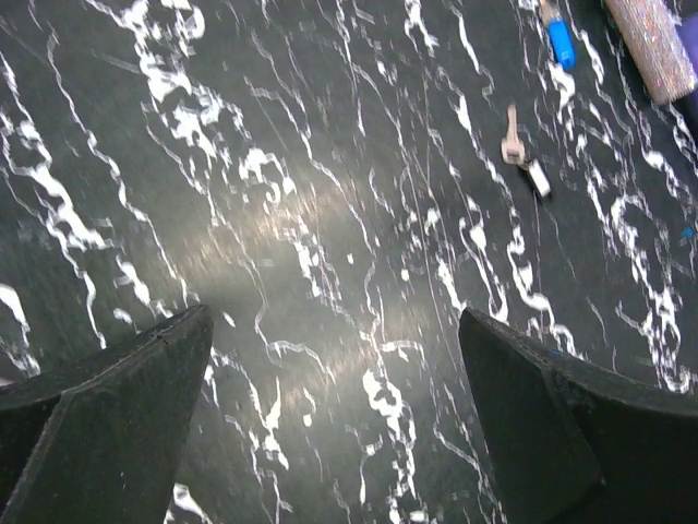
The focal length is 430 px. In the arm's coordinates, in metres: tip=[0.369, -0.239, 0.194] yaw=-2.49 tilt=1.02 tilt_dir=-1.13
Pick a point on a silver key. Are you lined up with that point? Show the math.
Silver key: pixel (513, 146)
Where the gripper would land if lowered vertically: (259, 315)
Error right in the image ~ 0.227 m
Error up in the image ~ 0.154 m
Image right, in the arm's axes = (cos(yaw), sin(yaw)) = (cos(-2.49), sin(-2.49)) = (-0.795, -0.606)
Image up, in the arm's axes = (-sin(yaw), cos(yaw)) = (0.606, -0.795)
Move = error right * image right + error up * image up = 0.227 * (-0.795, -0.606) + 0.154 * (0.606, -0.795) = (-0.087, -0.260) m
Target = tip + move = (0.369, -0.239) + (-0.087, -0.260) = (0.282, -0.499) m
Length of the move = sqrt((-0.087)**2 + (-0.260)**2) = 0.274 m
Lined up (within 0.02 m)? 0.274 >= 0.02, so no
